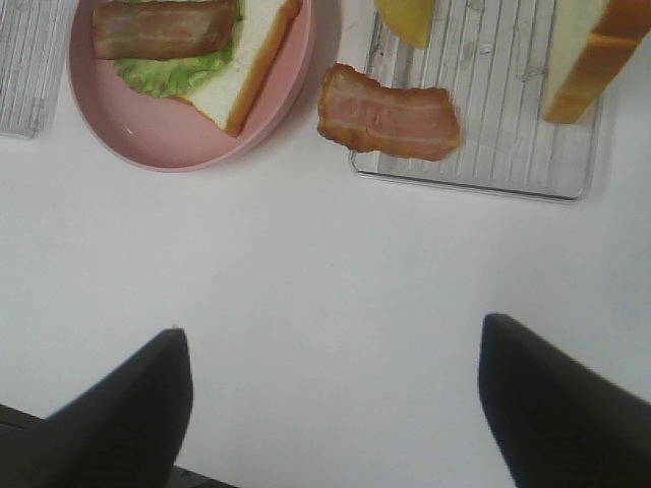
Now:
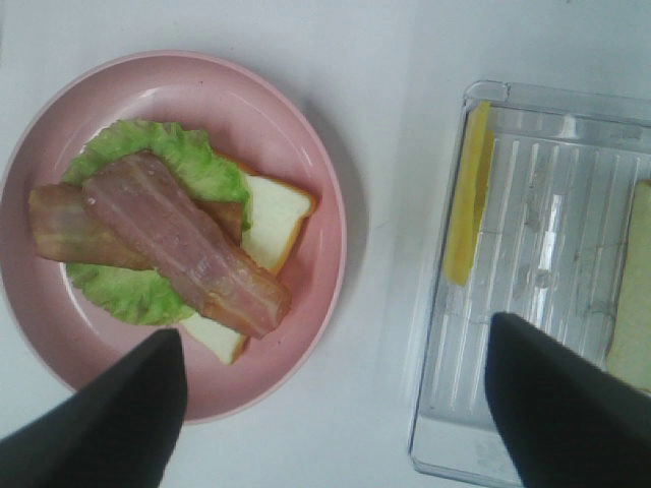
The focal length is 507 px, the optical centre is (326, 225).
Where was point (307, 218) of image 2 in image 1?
[291, 18]
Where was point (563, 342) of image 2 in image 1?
[504, 101]
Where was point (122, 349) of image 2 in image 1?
[151, 135]
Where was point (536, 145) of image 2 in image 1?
out of view
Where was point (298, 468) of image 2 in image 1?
[279, 228]
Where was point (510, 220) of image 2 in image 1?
[457, 6]
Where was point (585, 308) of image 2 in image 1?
[523, 72]
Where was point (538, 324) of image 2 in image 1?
[481, 91]
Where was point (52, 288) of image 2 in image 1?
[105, 89]
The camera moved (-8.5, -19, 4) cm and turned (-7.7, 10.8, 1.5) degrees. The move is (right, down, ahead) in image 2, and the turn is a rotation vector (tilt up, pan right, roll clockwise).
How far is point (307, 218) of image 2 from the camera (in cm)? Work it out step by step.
Match in image 1: (291, 18)
Lens distortion: small
Without the rotation = (291, 18) rotated by (7.7, -10.8, -1.5) degrees = (179, -73)
Parallax in y = -73 - 218 = -291 px
Pixels from centre = -73 - 225 = -298 px
Depth = (focal length × move down - pixels from centre × move ahead) / parallax = (507 × (-19) - (-298) × 4) / (-291) = (-9633 - (-1192)) / (-291) = -8441 / (-291) = 29.0 cm
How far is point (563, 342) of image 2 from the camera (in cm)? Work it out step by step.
Match in image 1: (504, 101)
Lens distortion: small
Without the rotation = (504, 101) rotated by (7.7, -10.8, -1.5) degrees = (403, 30)
Parallax in y = 30 - 342 = -312 px
Pixels from centre = 30 - 225 = -195 px
Depth = (focal length × move down - pixels from centre × move ahead) / parallax = (507 × (-19) - (-195) × 4) / (-312) = (-9633 - (-780)) / (-312) = -8853 / (-312) = 28.4 cm
